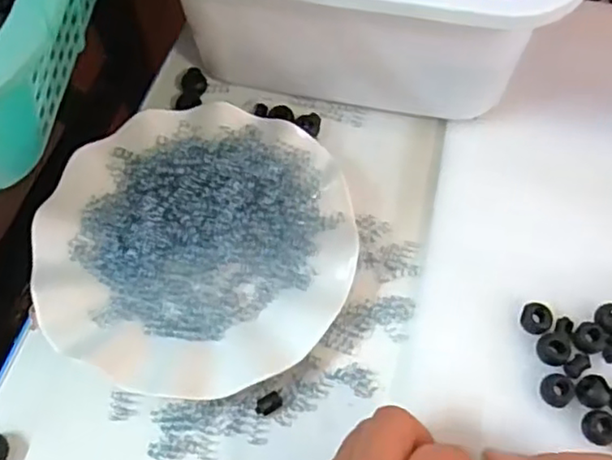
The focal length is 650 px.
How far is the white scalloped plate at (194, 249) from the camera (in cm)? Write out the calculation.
Edge pixels: (32, 249), (359, 249)
True size: about 19.6 cm
Size in the image = 359 - 32 = 327 px
Depth = focal length * true size / size in the image = 650 * 19.6 / 327 = 39.0 cm
